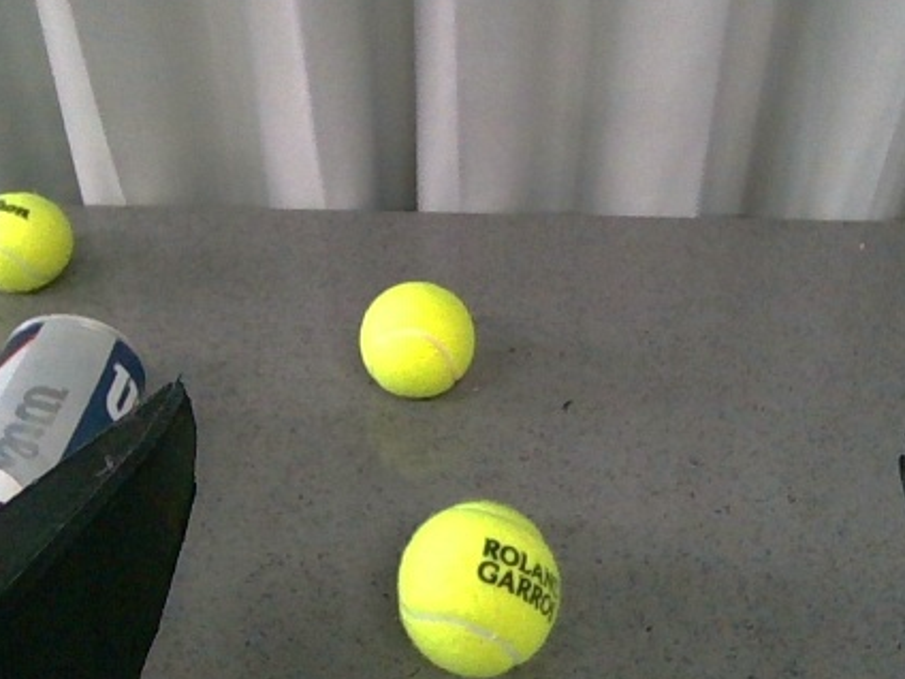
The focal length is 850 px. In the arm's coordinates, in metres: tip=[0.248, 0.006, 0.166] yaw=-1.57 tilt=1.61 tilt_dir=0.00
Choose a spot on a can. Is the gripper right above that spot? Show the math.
Can: at (18, 425)
Spot straight below the gripper: below the image
Gap right in the image ≈ -0.218 m
Gap up in the image ≈ 0.219 m
Image right, in the arm's axes = (cos(yaw), sin(yaw)) = (cos(-1.57), sin(-1.57)) = (0.001, -1.000)
Image up, in the arm's axes = (-sin(yaw), cos(yaw)) = (1.000, 0.001)
Move = gap right × image right + gap up × image up = -0.218 × (0.001, -1.000) + 0.219 × (1.000, 0.001) = (0.219, 0.218) m
Target = tip + move = (0.248, 0.006) + (0.219, 0.218) = (0.467, 0.224) m
Length of the move = √(0.219² + 0.218²) = 0.309 m
Lined up (within 0.02 m)? 0.309 ≥ 0.02, so no
